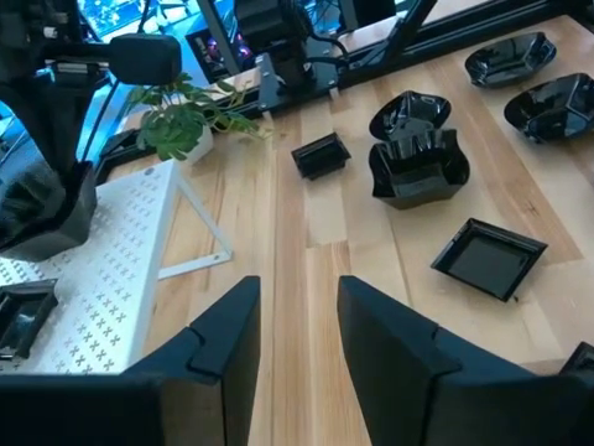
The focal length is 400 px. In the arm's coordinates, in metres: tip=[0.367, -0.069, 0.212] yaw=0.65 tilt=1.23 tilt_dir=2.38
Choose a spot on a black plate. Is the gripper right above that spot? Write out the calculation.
Black plate: pixel (489, 258)
Spot straight below the gripper: below the image
Gap right in the image ≈ 0.097 m
Gap up in the image ≈ 0.160 m
Image right, in the arm's axes = (cos(yaw), sin(yaw)) = (cos(0.65), sin(0.65)) = (0.796, 0.605)
Image up, in the arm's axes = (-sin(yaw), cos(yaw)) = (-0.605, 0.796)
Move = gap right × image right + gap up × image up = 0.097 × (0.796, 0.605) + 0.160 × (-0.605, 0.796) = (-0.020, 0.186) m
Goal = tip + move = (0.367, -0.069) + (-0.020, 0.186) = (0.347, 0.117) m
Distance to move = √((-0.020)² + 0.186²) = 0.187 m
Lined up (within 0.02 m)? 0.187 ≥ 0.02, so no
